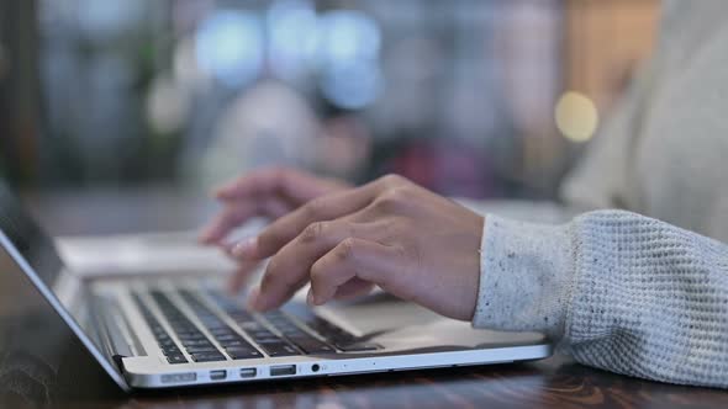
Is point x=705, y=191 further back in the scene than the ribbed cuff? Yep.
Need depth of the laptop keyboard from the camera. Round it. I'd say 0.81 metres.
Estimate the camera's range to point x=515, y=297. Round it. About 0.71 metres.
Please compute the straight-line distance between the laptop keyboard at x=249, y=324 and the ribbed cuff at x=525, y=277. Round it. Around 0.18 metres, point to point.
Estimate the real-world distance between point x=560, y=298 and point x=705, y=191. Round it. They're about 0.19 metres apart.
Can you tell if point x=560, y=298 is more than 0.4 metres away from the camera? Yep.
